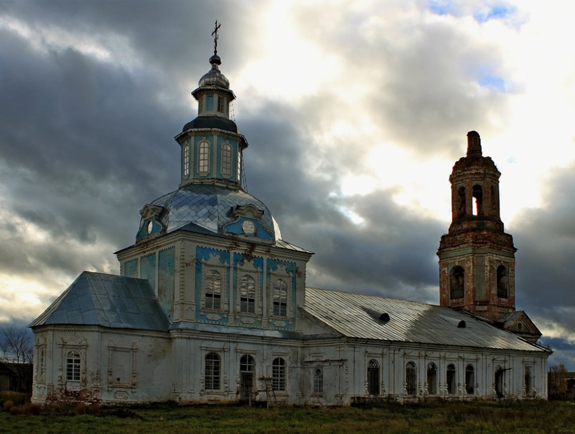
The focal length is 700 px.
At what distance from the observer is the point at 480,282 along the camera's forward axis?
139 feet

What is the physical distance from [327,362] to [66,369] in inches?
399

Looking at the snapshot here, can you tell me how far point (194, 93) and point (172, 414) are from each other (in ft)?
52.8

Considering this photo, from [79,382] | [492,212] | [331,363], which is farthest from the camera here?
[492,212]

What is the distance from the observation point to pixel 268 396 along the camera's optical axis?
26.8 metres

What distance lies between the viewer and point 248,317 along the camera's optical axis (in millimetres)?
27688

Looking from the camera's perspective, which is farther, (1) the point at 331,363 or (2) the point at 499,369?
(2) the point at 499,369

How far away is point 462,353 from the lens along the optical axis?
32969 millimetres

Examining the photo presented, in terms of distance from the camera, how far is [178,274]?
2608 centimetres

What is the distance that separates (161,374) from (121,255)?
673cm

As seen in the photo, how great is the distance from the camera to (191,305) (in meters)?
26.0

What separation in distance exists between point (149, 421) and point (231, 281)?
28.0 ft

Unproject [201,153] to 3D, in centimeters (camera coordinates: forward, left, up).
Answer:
(3084, 379, 279)

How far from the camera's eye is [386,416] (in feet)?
75.8

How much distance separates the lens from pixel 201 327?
26.0 meters

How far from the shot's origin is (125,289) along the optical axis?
2672 cm

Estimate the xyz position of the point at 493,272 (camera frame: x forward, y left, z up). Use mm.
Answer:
(42375, -12547, -3365)

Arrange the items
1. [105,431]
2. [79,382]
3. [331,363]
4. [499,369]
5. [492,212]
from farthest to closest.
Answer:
[492,212]
[499,369]
[331,363]
[79,382]
[105,431]

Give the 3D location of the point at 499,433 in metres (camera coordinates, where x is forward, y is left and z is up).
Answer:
(18.08, -5.49, -5.62)

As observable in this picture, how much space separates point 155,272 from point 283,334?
5.76m

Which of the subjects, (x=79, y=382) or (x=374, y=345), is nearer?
(x=79, y=382)

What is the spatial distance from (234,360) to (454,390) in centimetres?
1149

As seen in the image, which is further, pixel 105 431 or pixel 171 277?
pixel 171 277
